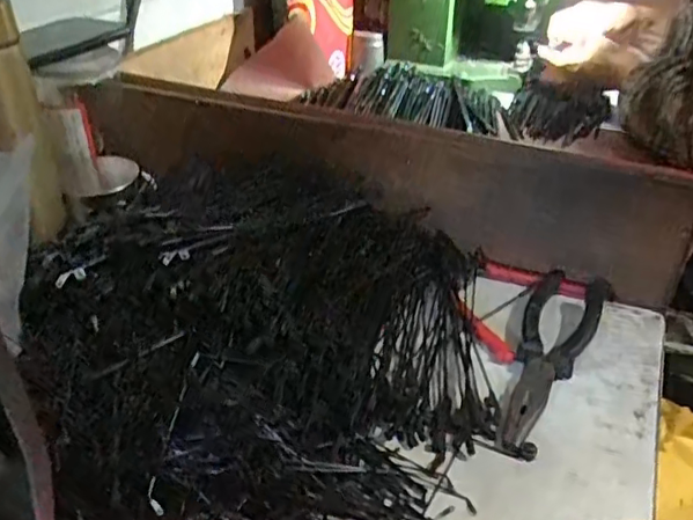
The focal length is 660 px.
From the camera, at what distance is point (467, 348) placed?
0.483 m

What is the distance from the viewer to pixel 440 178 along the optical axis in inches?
22.41

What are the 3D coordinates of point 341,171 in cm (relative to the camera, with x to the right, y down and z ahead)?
(-0.4, -7.9, 59.4)

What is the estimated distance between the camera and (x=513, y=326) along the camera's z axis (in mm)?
516

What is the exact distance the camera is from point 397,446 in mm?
415

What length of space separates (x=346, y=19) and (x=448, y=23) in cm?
15.2

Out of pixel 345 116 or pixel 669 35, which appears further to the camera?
pixel 669 35

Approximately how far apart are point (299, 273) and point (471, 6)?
60.0 cm

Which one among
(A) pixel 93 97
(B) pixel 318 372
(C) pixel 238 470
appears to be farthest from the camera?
(A) pixel 93 97

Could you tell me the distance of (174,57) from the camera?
0.812 meters

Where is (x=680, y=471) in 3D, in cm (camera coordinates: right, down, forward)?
(29.4, 18.6, 58.2)

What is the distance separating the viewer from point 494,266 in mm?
570

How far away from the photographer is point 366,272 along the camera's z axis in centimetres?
53.5

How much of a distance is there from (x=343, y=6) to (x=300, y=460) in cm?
74.2

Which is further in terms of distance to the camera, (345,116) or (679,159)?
(679,159)

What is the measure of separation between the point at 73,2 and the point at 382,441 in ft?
1.864

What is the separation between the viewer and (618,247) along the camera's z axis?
21.54 inches

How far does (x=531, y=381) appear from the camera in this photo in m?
0.448

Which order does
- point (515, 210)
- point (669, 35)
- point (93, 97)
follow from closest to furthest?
point (515, 210) < point (93, 97) < point (669, 35)

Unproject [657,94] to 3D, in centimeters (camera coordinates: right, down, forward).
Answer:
(35.3, -18.8, 75.2)

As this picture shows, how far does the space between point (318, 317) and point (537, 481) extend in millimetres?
173

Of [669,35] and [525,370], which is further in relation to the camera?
[669,35]

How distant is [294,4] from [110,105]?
346 mm
